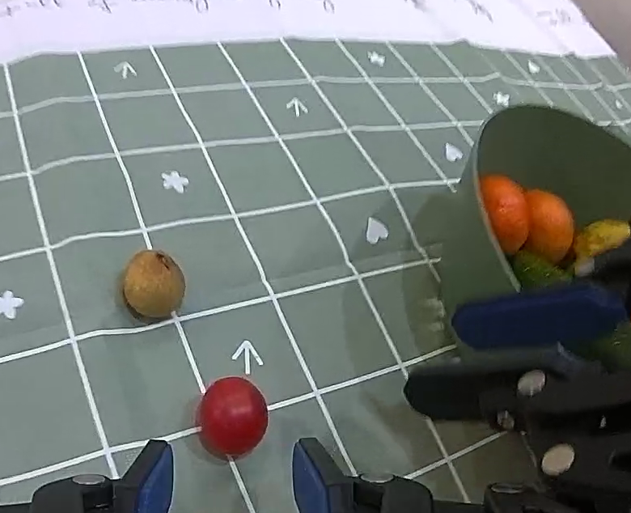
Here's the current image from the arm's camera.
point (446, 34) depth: 49.5 cm
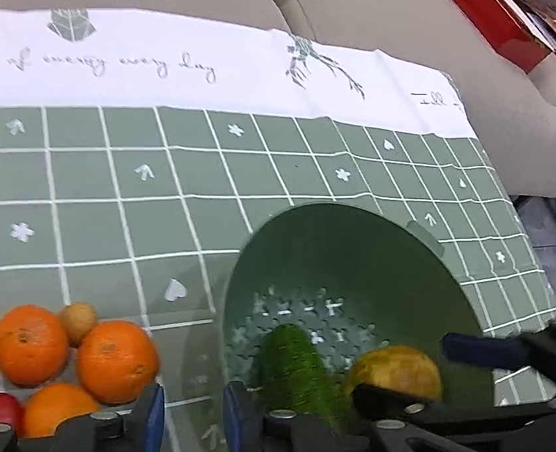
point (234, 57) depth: 49.3 cm
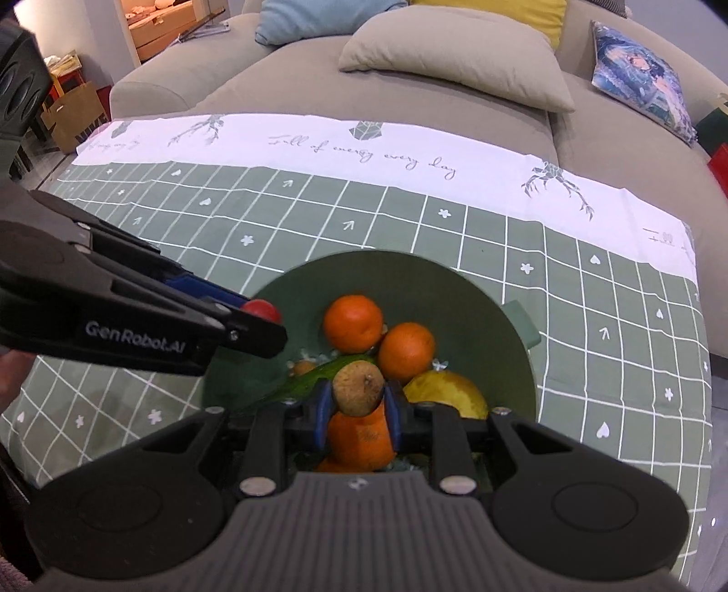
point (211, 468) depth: 6.7 cm
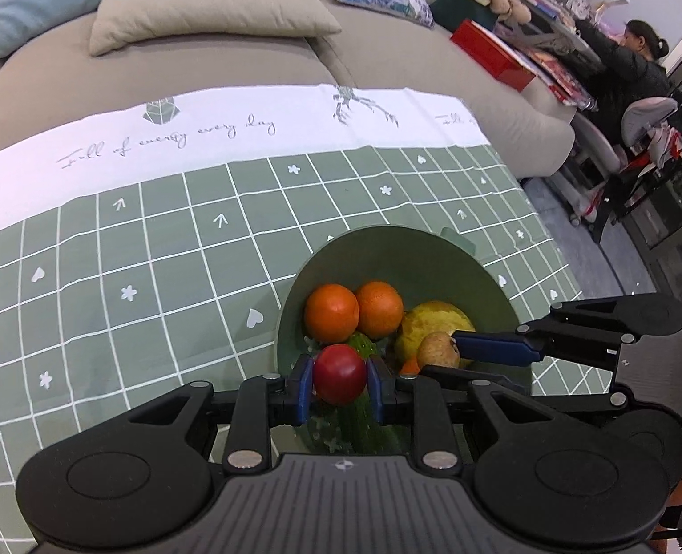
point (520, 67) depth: 71.5 cm
